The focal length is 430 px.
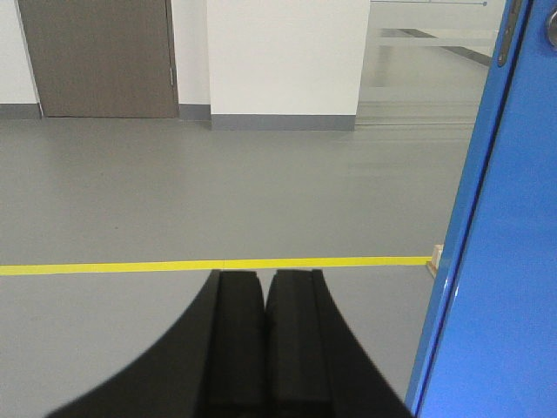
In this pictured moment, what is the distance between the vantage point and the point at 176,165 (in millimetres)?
2410

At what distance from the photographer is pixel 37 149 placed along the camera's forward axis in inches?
102.18

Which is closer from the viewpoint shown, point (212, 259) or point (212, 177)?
point (212, 259)

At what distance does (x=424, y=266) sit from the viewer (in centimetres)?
162.8

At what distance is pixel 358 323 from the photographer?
4.471 ft

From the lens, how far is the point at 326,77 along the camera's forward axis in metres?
2.776

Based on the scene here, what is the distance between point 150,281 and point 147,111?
6.069ft

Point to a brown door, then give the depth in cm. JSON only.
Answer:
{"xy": [97, 57], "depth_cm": 291.9}

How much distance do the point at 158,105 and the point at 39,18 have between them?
901 mm

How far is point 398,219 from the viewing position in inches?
75.61

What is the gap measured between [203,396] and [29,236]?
1.981 meters

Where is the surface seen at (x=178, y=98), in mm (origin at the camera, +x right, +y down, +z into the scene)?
(-632, -650, 3058)

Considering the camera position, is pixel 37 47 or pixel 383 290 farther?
pixel 37 47

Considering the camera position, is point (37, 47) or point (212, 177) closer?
point (212, 177)

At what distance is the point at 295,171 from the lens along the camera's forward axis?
2.348m

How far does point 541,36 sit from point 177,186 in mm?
1850

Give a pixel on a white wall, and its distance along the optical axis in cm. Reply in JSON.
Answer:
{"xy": [287, 57], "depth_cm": 270.8}

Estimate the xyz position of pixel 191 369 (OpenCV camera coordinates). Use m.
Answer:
(-0.014, 0.032, 0.077)

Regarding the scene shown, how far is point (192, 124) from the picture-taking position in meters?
3.004
